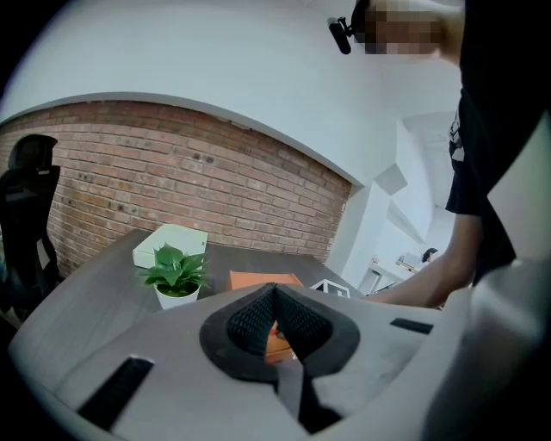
[request] From the camera, how far is pixel (362, 207)?
(A) 0.092 m (B) 0.199 m (C) 0.435 m (D) 0.948 m
[reply] D
[request] Which is closer to where the photo was taken from, pixel (191, 298) or pixel (254, 264)?
(A) pixel (254, 264) (B) pixel (191, 298)
[reply] B
[request] Could you estimate how far pixel (331, 210) is from the camera?
(A) 2.118 m (B) 1.040 m
[reply] B
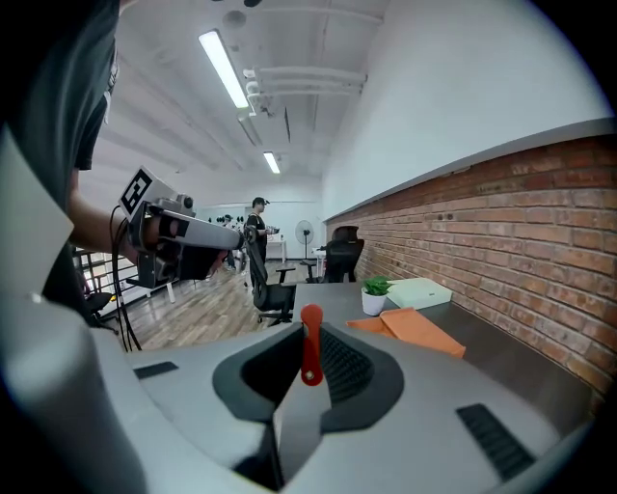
[request] From the camera, how far is pixel (425, 146)?
(A) 1.045 m (B) 0.571 m (C) 0.312 m (D) 1.911 m
[reply] B
[request] Which is closer to where the photo was taken from, pixel (387, 184) or pixel (264, 302)?
(A) pixel (264, 302) (B) pixel (387, 184)
[reply] B
[request] Could you estimate how far pixel (218, 197) is from the camera?
(A) 1.388 m (B) 4.809 m (C) 0.746 m (D) 2.584 m
[reply] B
